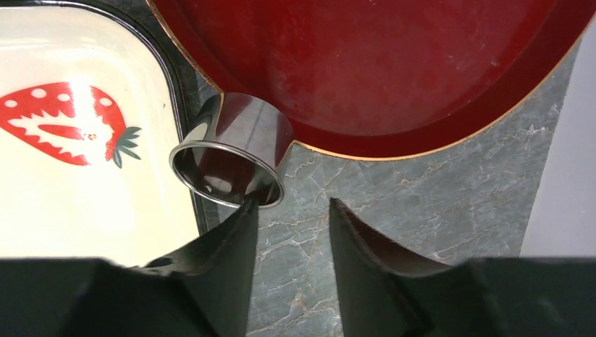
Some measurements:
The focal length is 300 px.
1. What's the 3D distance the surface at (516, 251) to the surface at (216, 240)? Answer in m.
0.35
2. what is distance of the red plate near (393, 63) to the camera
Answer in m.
0.20
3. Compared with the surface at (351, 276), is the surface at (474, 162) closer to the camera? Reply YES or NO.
NO.
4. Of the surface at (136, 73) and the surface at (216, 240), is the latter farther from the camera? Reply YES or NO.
NO.
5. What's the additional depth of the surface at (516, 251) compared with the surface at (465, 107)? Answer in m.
0.09
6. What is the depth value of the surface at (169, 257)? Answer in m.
0.08
